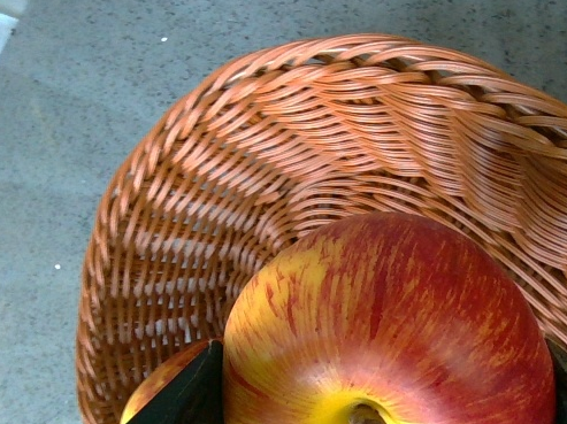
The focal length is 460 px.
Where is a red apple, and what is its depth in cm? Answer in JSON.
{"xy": [390, 399], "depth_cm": 8.0}
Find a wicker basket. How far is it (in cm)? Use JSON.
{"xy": [306, 135], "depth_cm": 19.8}
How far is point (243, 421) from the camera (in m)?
0.09
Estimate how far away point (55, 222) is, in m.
0.35
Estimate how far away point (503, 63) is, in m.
0.20
